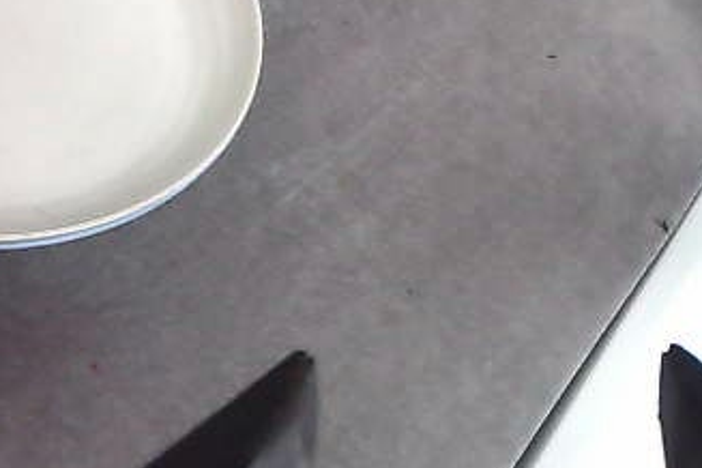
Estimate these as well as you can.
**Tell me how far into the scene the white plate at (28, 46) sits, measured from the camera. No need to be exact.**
14 in

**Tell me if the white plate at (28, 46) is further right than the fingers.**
No

